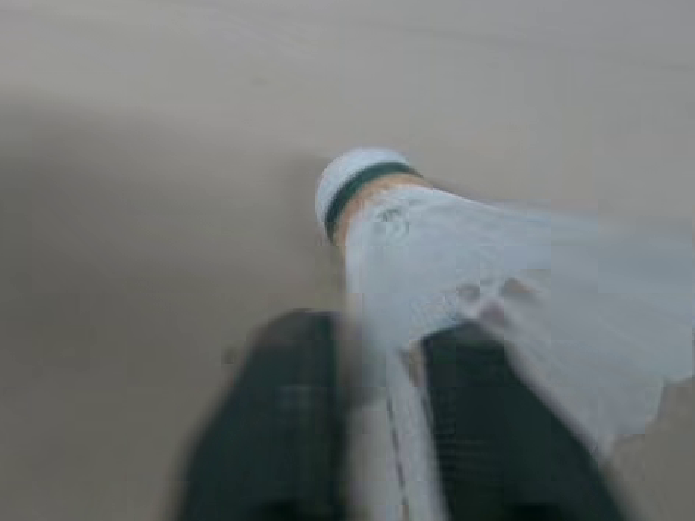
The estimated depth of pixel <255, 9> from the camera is 20.3 cm.
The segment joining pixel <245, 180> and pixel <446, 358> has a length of 9.0 cm.
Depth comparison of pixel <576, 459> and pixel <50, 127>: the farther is pixel <50, 127>.
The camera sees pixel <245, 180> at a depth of 15.1 cm.
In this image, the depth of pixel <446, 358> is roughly 7.7 cm.
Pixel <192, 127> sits 16.2 cm from the camera.
